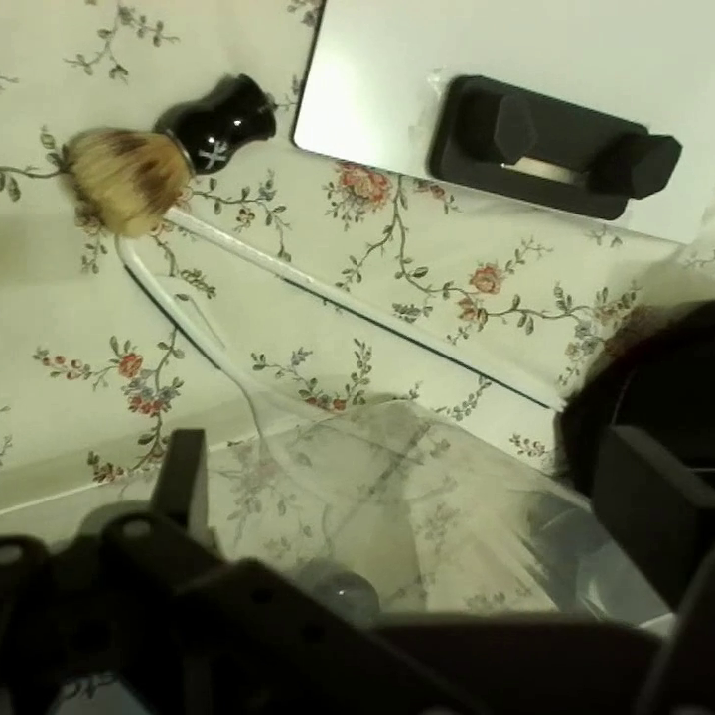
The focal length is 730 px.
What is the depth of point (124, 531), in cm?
11.3
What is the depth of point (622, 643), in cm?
9.2
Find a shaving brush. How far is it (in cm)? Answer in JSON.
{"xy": [132, 179], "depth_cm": 36.3}
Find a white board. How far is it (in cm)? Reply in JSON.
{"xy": [384, 89], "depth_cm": 42.4}
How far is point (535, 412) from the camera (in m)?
0.52
